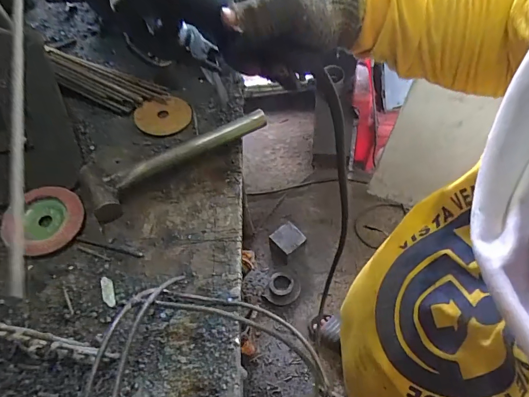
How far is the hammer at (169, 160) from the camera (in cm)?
48.6
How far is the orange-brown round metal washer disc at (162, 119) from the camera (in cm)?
52.6
